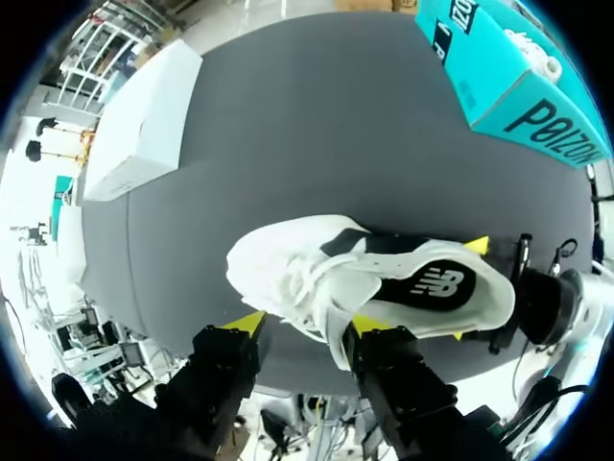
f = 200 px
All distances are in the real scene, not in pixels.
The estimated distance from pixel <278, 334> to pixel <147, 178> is 0.379m.
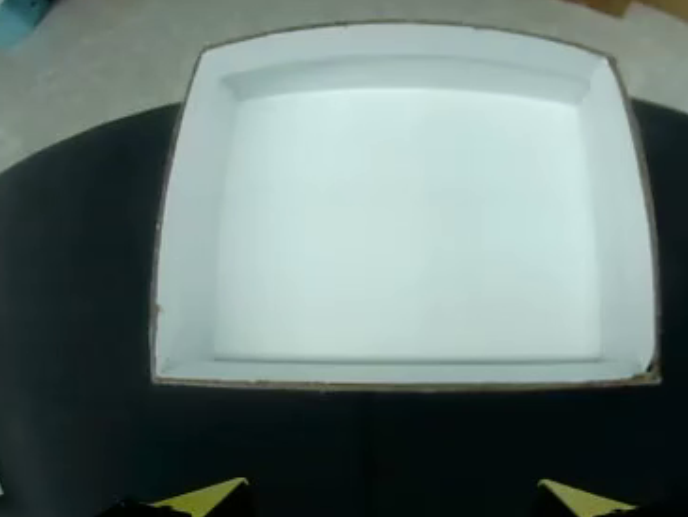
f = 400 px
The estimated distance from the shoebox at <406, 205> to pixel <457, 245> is 0.059m.
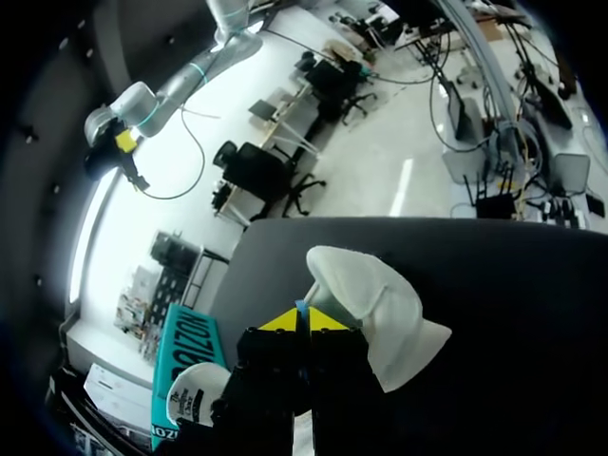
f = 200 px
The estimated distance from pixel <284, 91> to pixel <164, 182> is 2.574m.
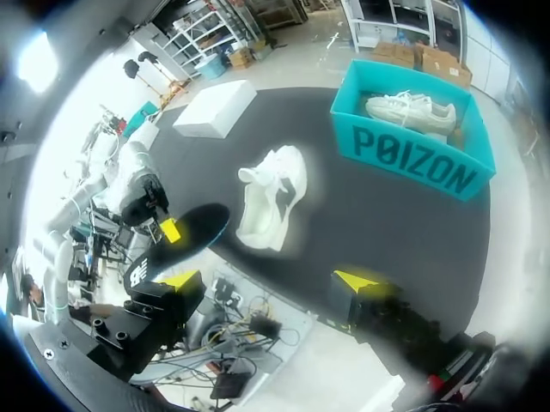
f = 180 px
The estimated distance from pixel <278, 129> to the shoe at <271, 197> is 0.322m.
